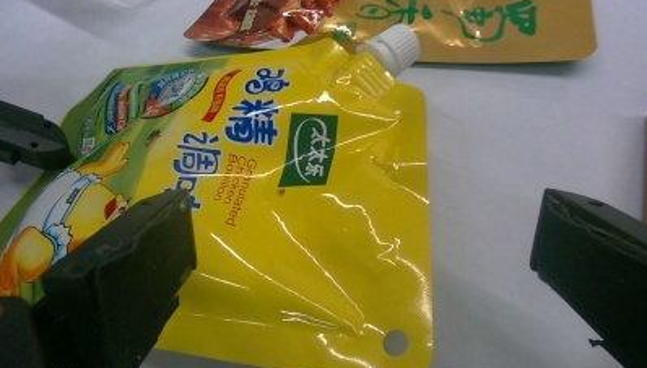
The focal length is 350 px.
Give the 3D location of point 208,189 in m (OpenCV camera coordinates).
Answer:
(-0.045, 0.002, 0.141)

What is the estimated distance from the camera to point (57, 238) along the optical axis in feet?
0.474

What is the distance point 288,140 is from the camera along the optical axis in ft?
0.483

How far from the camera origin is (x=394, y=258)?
127mm

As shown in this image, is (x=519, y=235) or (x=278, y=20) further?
(x=278, y=20)

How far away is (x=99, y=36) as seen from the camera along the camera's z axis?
26.0 cm

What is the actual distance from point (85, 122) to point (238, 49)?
0.095 meters

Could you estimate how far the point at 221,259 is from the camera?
0.126m

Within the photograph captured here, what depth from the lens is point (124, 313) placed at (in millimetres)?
63

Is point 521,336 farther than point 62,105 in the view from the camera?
No

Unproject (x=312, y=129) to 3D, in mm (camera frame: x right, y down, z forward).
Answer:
(-4, -23, 148)

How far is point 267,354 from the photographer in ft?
0.399

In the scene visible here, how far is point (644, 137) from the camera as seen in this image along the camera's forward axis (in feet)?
0.481

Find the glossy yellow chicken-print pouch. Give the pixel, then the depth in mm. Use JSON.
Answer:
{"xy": [296, 222], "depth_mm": 136}

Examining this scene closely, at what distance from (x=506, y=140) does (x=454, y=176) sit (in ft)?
0.100

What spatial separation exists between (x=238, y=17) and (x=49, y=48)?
0.496 ft

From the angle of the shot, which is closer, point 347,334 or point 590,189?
point 347,334

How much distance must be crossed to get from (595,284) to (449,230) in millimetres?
72
